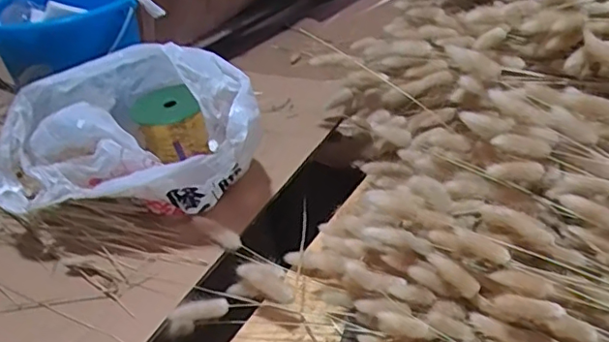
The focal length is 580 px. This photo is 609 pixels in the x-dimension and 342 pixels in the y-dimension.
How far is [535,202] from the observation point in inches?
20.35

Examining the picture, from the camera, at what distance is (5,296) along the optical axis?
593 millimetres

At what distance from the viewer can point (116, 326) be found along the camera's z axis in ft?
1.77

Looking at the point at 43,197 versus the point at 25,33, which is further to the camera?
the point at 25,33

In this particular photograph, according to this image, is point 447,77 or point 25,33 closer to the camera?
point 447,77

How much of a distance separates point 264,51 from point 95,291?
90.6 cm

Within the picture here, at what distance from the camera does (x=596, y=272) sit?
0.47 metres

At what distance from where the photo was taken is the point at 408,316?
0.47 metres

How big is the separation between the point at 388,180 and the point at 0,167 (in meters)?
0.41

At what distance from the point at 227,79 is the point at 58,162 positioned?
192mm

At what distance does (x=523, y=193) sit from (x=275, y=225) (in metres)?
0.41

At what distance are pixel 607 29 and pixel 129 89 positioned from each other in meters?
0.54

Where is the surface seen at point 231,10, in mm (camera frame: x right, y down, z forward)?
(-164, -363, 1316)

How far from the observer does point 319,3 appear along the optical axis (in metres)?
1.54

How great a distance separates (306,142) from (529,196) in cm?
33.2

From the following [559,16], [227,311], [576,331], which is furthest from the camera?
[559,16]

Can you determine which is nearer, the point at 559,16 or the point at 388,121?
the point at 559,16

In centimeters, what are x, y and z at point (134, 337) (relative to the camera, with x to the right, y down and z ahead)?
(-15.5, 15.1, 52.6)

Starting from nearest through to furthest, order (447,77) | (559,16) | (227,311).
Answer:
1. (227,311)
2. (559,16)
3. (447,77)

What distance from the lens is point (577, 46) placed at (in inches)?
22.61

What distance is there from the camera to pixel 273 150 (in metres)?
0.77

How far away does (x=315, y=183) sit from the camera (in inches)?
34.29

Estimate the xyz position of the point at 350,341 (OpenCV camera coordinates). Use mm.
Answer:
(42, 153, 518)
